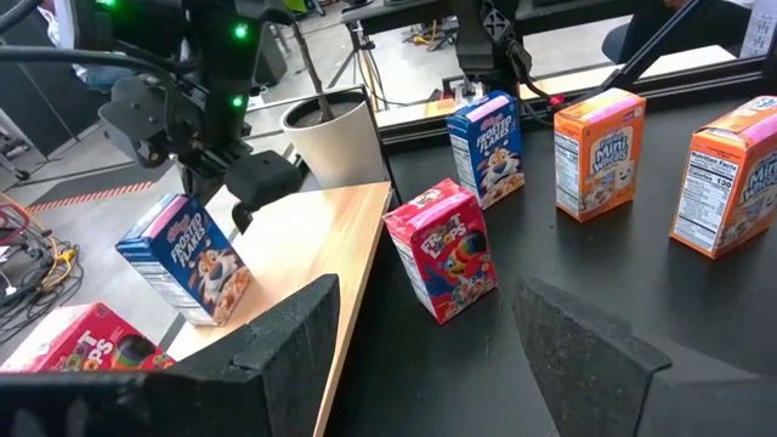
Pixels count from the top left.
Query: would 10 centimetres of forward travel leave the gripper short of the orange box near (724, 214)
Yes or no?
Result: yes
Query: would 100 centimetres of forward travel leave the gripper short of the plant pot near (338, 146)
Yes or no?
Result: no
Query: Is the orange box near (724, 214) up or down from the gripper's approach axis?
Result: down
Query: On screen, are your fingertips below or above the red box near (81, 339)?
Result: above
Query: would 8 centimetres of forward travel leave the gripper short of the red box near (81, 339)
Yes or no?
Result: yes
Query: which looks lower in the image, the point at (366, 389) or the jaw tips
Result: the point at (366, 389)
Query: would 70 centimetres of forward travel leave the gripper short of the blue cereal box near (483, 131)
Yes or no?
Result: no
